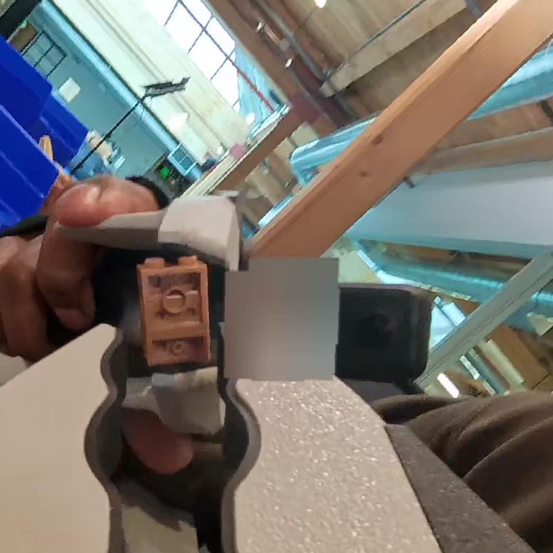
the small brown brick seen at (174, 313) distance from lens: 138mm.
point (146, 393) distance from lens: 169mm.
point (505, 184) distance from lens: 4611mm.
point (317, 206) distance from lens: 1995mm.
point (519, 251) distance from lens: 3837mm.
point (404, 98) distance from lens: 2117mm.
